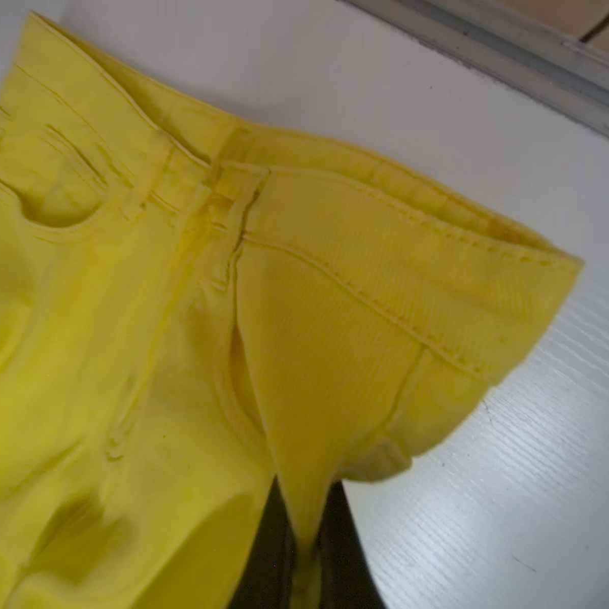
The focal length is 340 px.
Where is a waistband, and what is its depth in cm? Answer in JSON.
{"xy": [430, 257], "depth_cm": 16.4}
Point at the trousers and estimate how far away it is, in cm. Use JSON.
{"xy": [220, 307], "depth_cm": 18.0}
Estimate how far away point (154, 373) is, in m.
0.18
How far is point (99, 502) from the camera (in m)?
0.19
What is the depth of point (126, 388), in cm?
19.1
